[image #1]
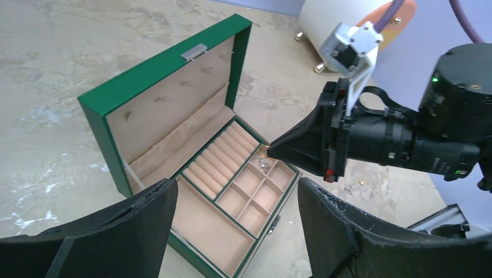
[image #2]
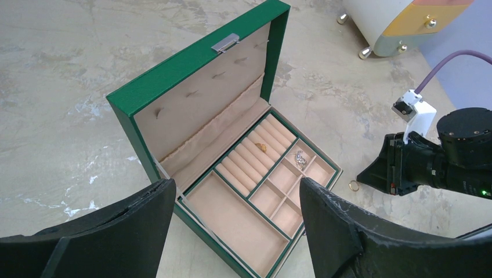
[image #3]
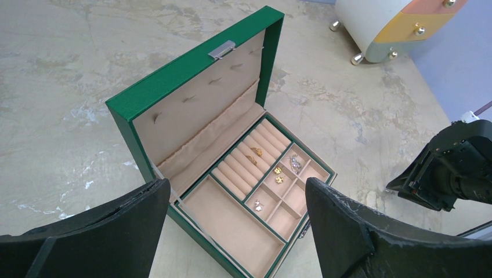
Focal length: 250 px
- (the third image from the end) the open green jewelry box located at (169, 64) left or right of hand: left
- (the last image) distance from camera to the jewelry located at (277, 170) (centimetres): 41.0
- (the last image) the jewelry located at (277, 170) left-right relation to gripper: right
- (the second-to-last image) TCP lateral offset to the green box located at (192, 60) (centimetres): 4.2 to the left
